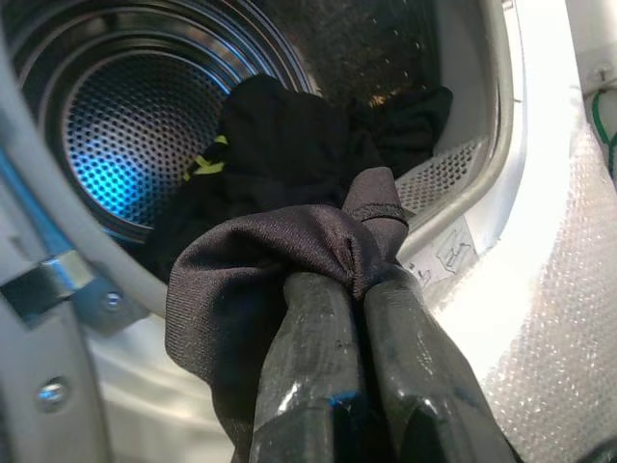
pixel (559, 199) observed depth: 362 mm
direct distance pixel (530, 219)–pixel (469, 235): 63 mm
depth diff pixel (545, 29) - pixel (520, 431): 109 mm
pixel (469, 235) depth value: 327 mm
closer to viewer pixel (110, 181) vs pixel (439, 252): pixel (439, 252)
direct distance pixel (545, 29)–pixel (439, 252): 250 mm
